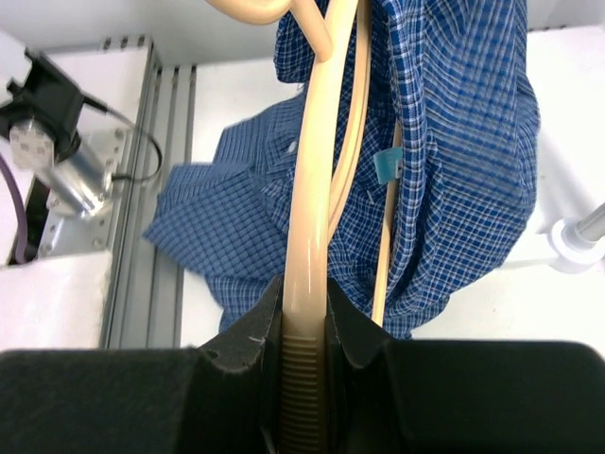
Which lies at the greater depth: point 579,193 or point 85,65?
Point 85,65.

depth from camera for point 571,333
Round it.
Depth: 37 centimetres.

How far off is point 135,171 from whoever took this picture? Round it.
51 centimetres or so.

